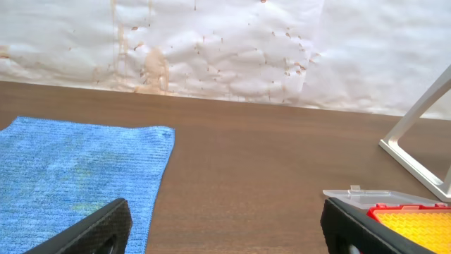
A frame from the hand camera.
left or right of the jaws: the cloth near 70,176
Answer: Easy: left.
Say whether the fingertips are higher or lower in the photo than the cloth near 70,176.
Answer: The fingertips are lower in the photo.
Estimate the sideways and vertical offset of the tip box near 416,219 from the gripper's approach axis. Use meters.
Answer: Move 0.222 meters to the right and 0.141 meters down.
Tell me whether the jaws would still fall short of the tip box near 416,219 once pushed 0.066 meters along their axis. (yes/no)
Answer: yes
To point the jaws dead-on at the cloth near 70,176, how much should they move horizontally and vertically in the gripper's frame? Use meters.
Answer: The sideways and vertical offset from the gripper's axis to the cloth near 70,176 is 0.223 meters to the left and 0.129 meters down.
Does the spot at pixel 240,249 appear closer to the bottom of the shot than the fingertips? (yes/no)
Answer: Yes.
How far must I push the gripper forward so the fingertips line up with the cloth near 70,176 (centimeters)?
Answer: 17.1 centimeters in the pointing direction.
